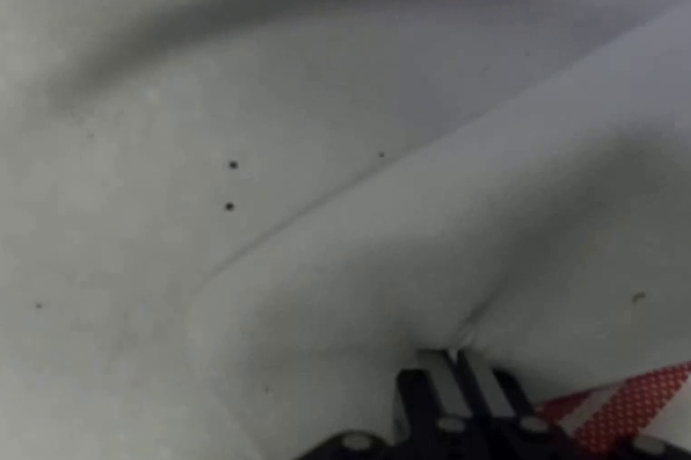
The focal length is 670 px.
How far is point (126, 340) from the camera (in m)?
0.171
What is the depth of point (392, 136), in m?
0.169
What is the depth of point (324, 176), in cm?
16.9
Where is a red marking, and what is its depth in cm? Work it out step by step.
Pixel: (642, 395)
Edges: (621, 385), (654, 416)
Span in pixels = sqrt((654 - 621)^2 + (416 - 385)^2) = 45 px
Actual span ≈ 1.2 cm
Distance from the camera = focal length * actual span / span in pixels = 670 * 1.2 / 45 = 17.9 cm
